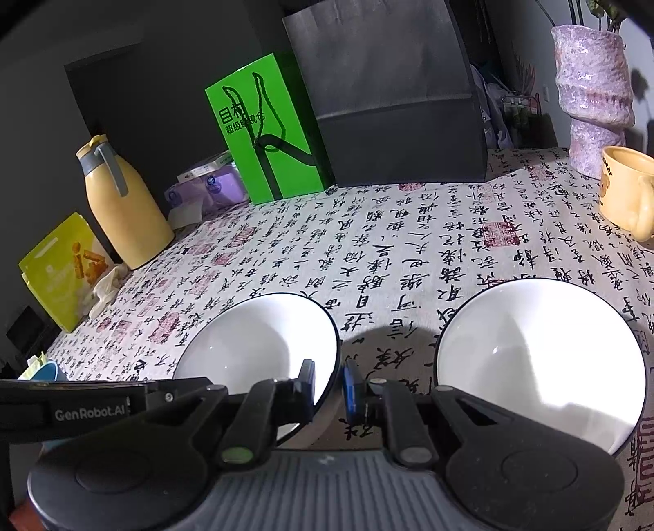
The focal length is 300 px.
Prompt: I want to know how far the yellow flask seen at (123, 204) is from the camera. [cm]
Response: It's 52 cm away.

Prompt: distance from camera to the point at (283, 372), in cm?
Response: Maybe 20 cm.

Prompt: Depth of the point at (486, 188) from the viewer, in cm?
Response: Approximately 36 cm.

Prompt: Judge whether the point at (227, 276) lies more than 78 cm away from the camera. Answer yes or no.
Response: No

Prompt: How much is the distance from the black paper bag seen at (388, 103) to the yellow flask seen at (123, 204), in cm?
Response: Estimated: 55 cm.

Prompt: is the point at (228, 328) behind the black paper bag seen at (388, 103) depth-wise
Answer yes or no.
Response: No

